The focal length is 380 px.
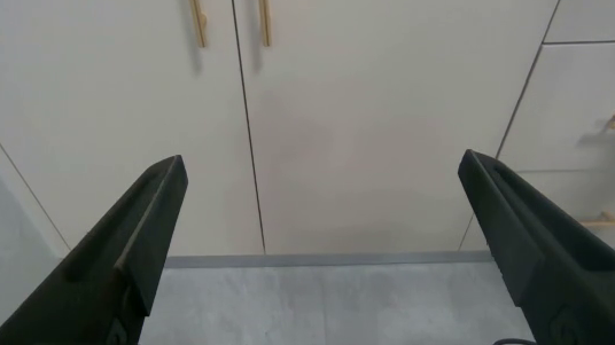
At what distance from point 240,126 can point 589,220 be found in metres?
0.692

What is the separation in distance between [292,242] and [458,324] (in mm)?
381

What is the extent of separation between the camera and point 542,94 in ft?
1.819

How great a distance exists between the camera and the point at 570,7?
47.8cm

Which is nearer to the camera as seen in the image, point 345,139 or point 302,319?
point 345,139

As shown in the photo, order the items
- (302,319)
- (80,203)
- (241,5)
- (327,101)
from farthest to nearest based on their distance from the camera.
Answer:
(302,319)
(80,203)
(327,101)
(241,5)

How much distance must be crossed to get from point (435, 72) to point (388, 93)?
0.224ft

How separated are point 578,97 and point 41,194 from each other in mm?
874

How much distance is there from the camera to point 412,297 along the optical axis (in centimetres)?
80.6

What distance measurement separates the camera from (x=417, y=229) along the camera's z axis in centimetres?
73.0

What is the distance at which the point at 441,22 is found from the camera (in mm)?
480

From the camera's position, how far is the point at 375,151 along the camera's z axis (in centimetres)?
60.4

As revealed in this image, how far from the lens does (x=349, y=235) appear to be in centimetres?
73.0

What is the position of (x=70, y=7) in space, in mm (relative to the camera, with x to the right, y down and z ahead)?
(-286, -199, 444)

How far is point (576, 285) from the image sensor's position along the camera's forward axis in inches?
3.22

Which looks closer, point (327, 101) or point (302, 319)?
point (327, 101)

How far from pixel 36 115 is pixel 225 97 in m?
0.281

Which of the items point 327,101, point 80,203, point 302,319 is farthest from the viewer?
point 302,319

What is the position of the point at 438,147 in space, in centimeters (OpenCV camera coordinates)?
(20.9, -4.0, 60.5)

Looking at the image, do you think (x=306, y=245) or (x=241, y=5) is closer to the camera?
(x=241, y=5)

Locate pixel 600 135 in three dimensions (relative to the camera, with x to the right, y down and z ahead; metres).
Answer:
(0.468, -0.058, 0.606)

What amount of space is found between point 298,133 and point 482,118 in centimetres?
27.9

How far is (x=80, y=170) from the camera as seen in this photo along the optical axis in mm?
598
